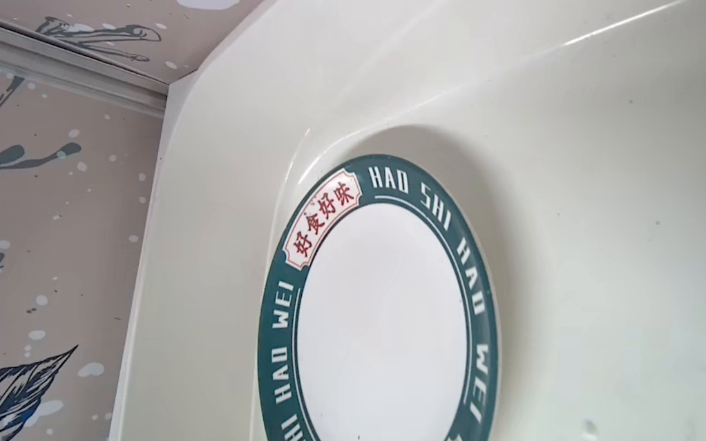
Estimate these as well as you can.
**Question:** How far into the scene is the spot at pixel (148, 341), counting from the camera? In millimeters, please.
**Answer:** 290 millimeters

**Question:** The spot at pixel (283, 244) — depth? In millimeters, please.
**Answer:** 305 millimeters

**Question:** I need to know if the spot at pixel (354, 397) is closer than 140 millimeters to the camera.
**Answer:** No

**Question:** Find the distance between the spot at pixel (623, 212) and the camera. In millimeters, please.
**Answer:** 158 millimeters

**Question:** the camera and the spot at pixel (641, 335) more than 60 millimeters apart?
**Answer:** Yes

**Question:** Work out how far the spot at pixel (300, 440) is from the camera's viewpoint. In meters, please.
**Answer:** 0.273 meters

